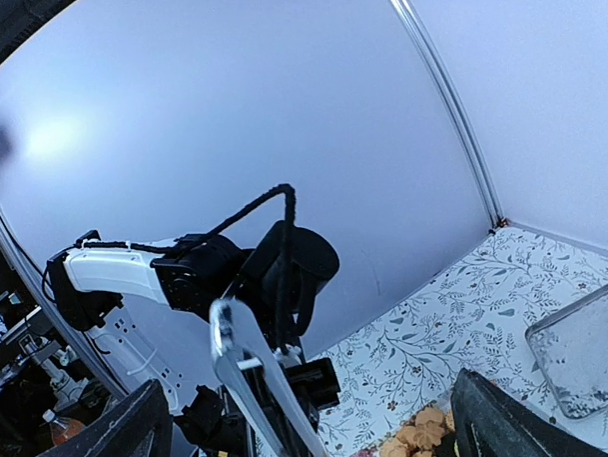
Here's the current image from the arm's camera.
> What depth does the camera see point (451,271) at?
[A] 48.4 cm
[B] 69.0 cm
B
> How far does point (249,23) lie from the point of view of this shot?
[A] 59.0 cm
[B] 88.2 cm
A
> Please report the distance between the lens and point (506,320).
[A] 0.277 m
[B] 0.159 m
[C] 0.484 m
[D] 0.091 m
C
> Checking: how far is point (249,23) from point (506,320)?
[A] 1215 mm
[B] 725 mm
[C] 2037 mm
B
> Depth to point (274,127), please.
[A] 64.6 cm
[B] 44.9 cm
A
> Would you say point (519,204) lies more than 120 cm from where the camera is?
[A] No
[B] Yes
A
